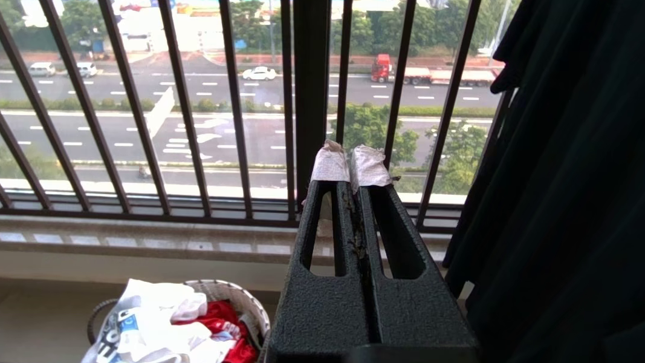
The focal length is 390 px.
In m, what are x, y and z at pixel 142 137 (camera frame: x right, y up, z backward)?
(-0.470, 0.114, -1.003)

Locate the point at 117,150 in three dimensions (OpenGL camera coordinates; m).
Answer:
(-0.573, 0.085, -1.073)

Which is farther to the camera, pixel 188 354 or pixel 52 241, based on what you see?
pixel 52 241

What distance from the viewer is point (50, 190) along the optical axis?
46.64 inches

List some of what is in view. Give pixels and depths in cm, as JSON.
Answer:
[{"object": "white garment", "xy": [149, 339], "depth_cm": 75.4}, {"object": "laundry basket", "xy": [240, 303], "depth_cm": 95.1}]

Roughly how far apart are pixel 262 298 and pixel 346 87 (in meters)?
0.758

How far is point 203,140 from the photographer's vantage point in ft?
3.427

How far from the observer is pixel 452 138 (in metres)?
1.010

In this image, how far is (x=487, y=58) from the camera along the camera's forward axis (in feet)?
2.826

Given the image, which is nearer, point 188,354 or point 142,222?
point 188,354

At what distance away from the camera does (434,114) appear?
3.151ft

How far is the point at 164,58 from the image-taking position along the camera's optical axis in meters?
0.883

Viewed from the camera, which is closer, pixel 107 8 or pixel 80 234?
pixel 107 8

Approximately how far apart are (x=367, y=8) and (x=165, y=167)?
0.704 meters

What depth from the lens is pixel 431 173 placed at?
105.8cm

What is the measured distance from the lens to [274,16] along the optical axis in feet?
2.693

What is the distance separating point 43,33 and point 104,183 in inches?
18.34

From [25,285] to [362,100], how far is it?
1249mm
